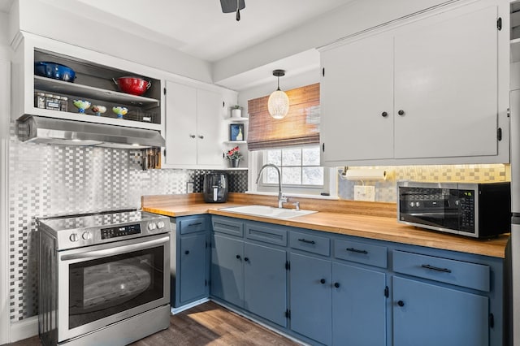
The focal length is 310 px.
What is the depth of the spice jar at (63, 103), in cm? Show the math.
Endpoints: (62, 96), (62, 111)
Physical span ≈ 12.0 cm
Span in pixels = 111 − 96 = 15 px
Depth = focal length × physical span ÷ span in pixels = 310 × 12.0 ÷ 15 = 248.0 cm
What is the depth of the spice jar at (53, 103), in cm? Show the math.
Endpoints: (52, 94), (52, 110)
Physical span ≈ 11.7 cm
Span in pixels = 110 − 94 = 16 px
Depth = focal length × physical span ÷ span in pixels = 310 × 11.7 ÷ 16 = 226.7 cm
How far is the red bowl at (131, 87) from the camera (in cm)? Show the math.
Endpoints: (112, 79), (151, 86)
Physical span ≈ 35.8 cm
Span in pixels = √((151 − 112)² + (86 − 79)²) = 40 px
Depth = focal length × physical span ÷ span in pixels = 310 × 35.8 ÷ 40 = 277.4 cm
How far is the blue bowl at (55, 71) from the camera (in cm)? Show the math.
Endpoints: (34, 66), (75, 75)
Physical span ≈ 31.8 cm
Span in pixels = √((75 − 34)² + (75 − 66)²) = 42 px
Depth = focal length × physical span ÷ span in pixels = 310 × 31.8 ÷ 42 = 234.7 cm
